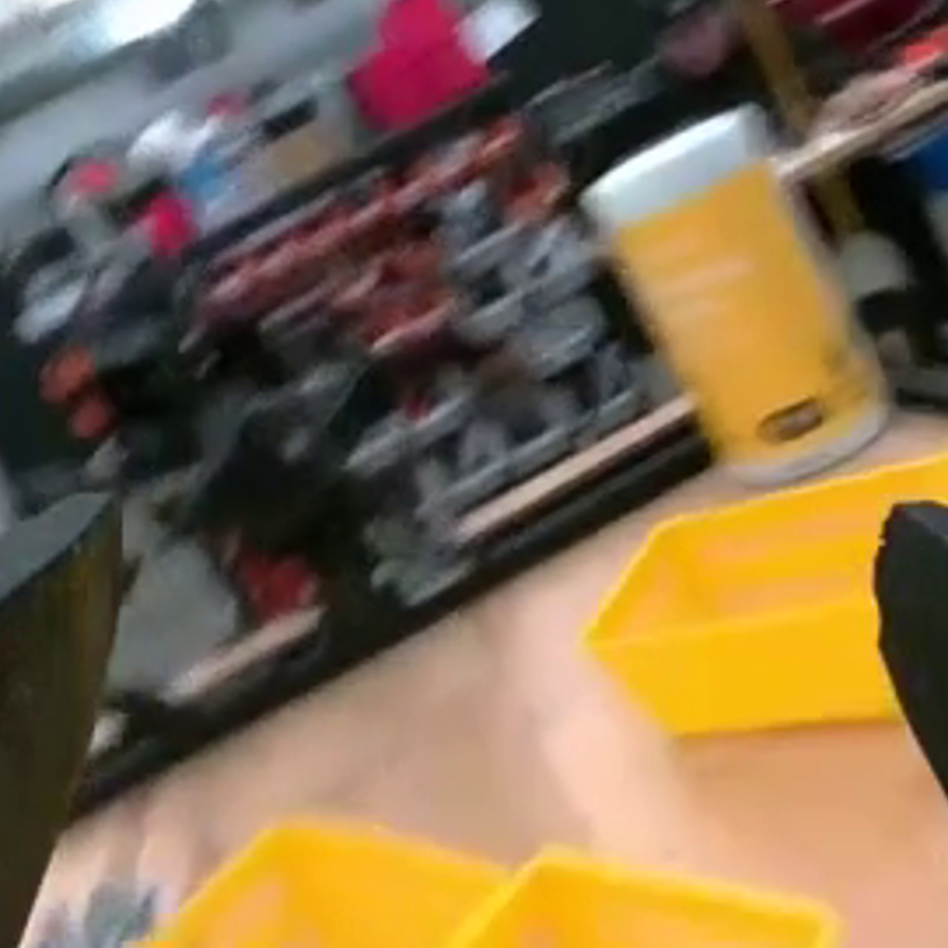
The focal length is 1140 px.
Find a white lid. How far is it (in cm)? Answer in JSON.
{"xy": [718, 145], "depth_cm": 66.5}
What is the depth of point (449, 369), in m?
2.344
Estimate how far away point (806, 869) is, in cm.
38.6
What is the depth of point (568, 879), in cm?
35.2
